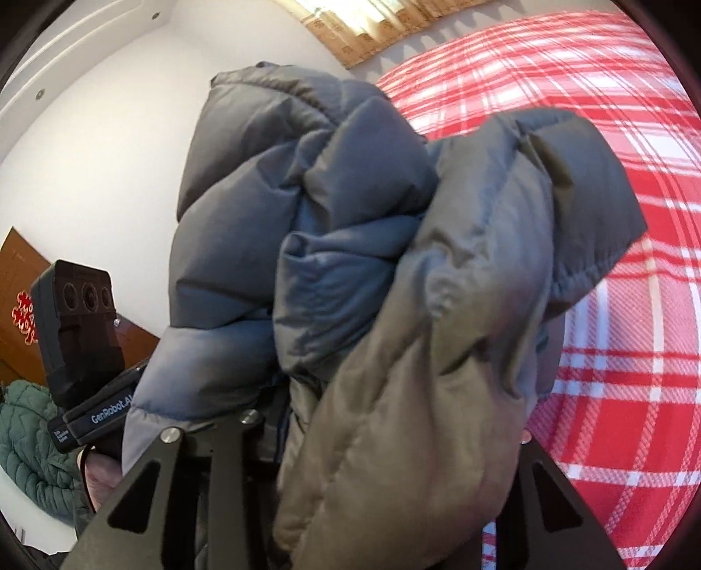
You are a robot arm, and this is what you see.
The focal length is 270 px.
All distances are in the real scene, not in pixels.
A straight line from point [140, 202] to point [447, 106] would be 6 feet long.
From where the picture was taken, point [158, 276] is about 5 feet away.
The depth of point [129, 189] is 4 feet.
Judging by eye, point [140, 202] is 4 feet from the camera.
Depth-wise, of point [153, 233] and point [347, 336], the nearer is point [347, 336].
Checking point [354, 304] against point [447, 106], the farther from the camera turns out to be point [447, 106].
